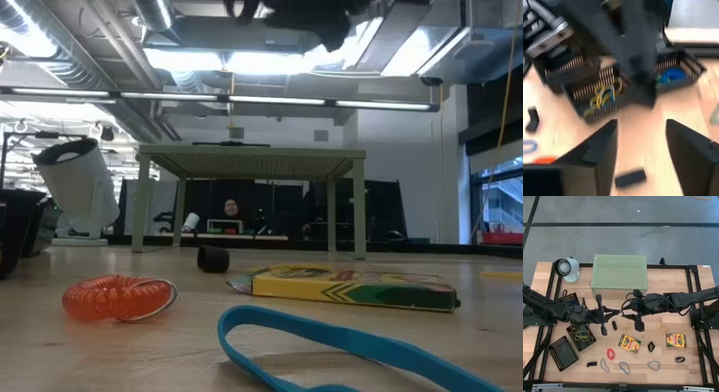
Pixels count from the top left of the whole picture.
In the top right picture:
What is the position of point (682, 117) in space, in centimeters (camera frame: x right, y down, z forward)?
(14.2, 4.6, 40.3)

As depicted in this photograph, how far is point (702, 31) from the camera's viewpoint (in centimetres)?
65.8

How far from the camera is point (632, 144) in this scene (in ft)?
1.186

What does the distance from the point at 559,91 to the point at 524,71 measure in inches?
6.44

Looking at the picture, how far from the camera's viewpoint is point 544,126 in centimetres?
39.6

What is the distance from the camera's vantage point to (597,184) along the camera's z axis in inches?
2.43

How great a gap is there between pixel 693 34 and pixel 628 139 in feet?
1.619

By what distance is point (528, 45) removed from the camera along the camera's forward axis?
16.3 cm

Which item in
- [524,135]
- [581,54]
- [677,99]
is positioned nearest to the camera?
[524,135]

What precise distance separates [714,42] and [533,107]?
22.84 inches

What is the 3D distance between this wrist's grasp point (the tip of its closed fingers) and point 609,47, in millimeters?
56

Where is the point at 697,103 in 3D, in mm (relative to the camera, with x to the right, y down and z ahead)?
(189, 14, 430)

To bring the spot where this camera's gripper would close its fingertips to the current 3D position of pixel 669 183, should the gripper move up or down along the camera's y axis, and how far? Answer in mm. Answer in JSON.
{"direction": "down", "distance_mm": 134}

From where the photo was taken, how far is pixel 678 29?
0.675 m

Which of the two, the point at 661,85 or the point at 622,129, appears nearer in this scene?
the point at 622,129

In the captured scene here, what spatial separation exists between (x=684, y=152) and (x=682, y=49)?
0.468m

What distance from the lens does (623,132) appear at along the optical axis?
1.251 ft

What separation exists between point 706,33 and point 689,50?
15.3cm

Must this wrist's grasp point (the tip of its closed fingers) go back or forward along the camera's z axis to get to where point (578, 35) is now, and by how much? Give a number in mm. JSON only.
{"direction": "forward", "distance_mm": 33}

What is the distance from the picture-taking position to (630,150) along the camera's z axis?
0.354 metres

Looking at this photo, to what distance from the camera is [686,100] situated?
1.437ft

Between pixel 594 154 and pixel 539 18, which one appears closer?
pixel 594 154

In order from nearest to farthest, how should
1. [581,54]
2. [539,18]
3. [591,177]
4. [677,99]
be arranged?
[591,177] → [539,18] → [677,99] → [581,54]

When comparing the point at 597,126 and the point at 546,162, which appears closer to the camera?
the point at 546,162

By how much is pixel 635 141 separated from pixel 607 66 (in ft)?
0.660

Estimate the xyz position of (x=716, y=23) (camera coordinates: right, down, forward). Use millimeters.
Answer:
(1384, -1082, 2506)

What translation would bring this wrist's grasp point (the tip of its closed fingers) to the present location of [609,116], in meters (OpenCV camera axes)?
(-0.041, 0.025, 0.301)
